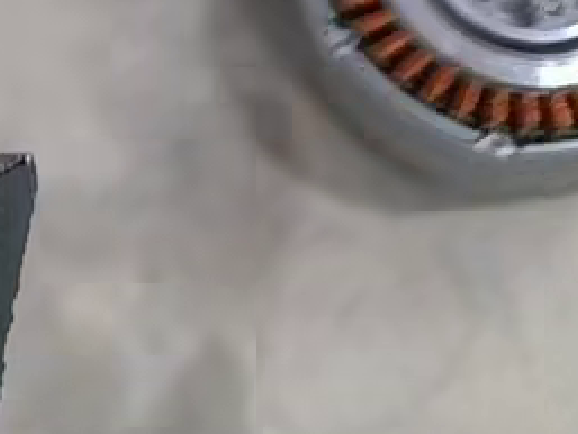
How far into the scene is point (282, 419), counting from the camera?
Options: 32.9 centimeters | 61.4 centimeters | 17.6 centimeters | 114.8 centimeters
17.6 centimeters

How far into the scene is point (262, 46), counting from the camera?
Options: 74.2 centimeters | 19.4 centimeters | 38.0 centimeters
19.4 centimeters

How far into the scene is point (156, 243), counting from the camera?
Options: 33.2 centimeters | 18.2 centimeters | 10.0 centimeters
18.2 centimeters

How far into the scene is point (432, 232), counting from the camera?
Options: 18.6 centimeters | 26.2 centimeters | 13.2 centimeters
18.6 centimeters

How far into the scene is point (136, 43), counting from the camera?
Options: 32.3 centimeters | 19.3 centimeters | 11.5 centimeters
19.3 centimeters

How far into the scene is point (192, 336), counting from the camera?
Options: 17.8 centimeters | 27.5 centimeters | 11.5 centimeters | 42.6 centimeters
17.8 centimeters

